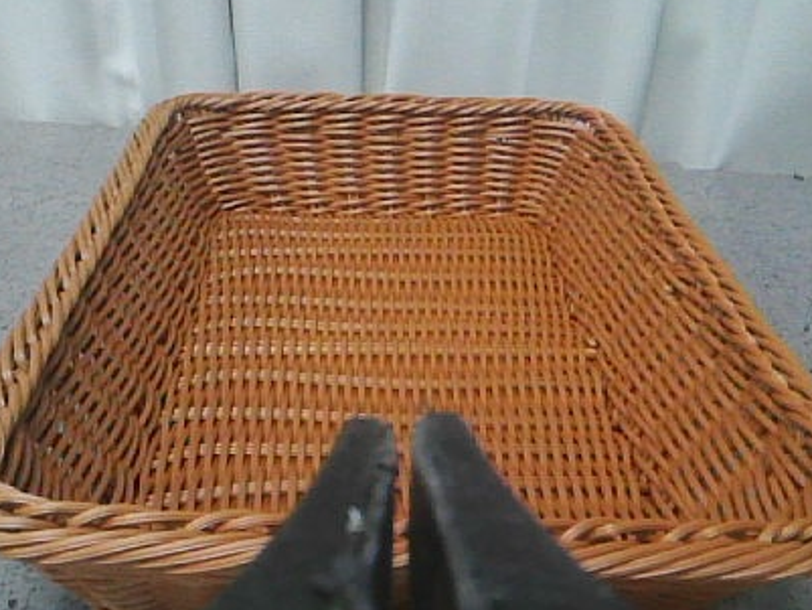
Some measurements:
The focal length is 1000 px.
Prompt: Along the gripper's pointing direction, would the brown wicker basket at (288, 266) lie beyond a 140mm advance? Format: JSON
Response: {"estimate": true}

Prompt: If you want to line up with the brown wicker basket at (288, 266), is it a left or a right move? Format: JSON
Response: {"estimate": "left"}

